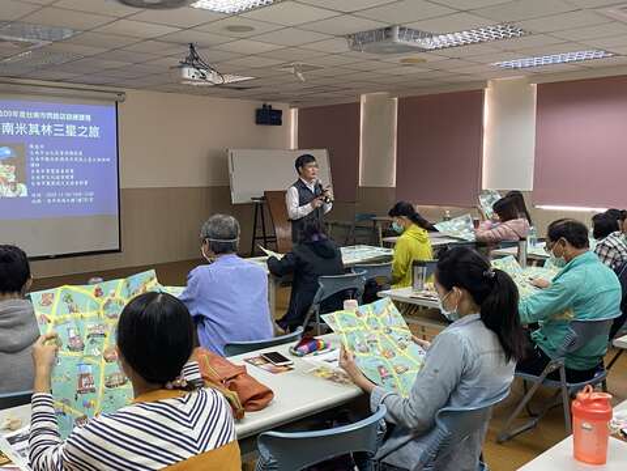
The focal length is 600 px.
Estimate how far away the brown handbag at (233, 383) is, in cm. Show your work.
Opposite edges: (199, 346), (256, 411)
Actual size ~ 26.9 cm
Size in the image = sqrt((256 - 199)**2 + (411 - 346)**2) = 86 px
Depth = focal length * actual size / size in the image = 600 * 26.9 / 86 = 187.7 cm
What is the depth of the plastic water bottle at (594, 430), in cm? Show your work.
Opposite edges: (593, 388), (584, 464)
Actual size ~ 20.0 cm
Size in the image = sqrt((593 - 584)**2 + (464 - 388)**2) = 77 px
Depth = focal length * actual size / size in the image = 600 * 20.0 / 77 = 155.8 cm
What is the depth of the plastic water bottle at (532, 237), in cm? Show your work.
Opposite edges: (532, 226), (532, 248)
Actual size ~ 22.6 cm
Size in the image = 248 - 226 = 22 px
Depth = focal length * actual size / size in the image = 600 * 22.6 / 22 = 616.4 cm
